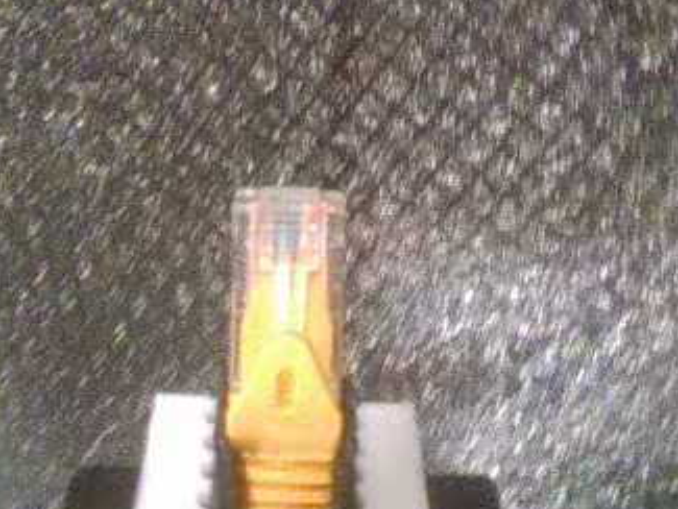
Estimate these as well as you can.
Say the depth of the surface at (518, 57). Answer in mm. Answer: about 314 mm
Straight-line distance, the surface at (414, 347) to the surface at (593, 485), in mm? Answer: about 58 mm
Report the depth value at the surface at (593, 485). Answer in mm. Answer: about 338 mm
